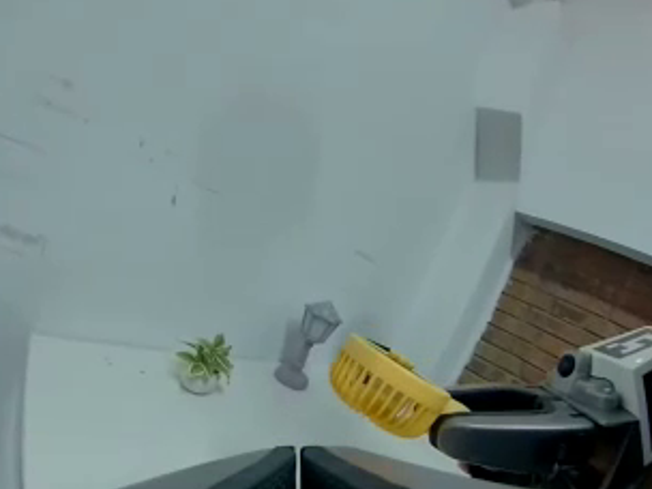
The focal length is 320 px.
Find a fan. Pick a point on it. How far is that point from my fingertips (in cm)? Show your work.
Where the fingertips would meet: pixel (313, 440), depth ~ 11.0 cm
Fan: pixel (384, 387), depth ~ 18.3 cm
Forward = object depth - fingertip depth = 18.3 - 11.0 = 7.3 cm
Right of the fingertips ~ 4.7 cm
Down from the fingertips ~ 0.3 cm
Total distance = sqrt(forward**2 + right**2 + down**2) = sqrt(7.3**2 + 4.7**2 + 0.3**2) = 8.7 cm
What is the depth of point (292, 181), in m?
0.57
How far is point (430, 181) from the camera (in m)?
0.81
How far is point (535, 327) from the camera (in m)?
0.90
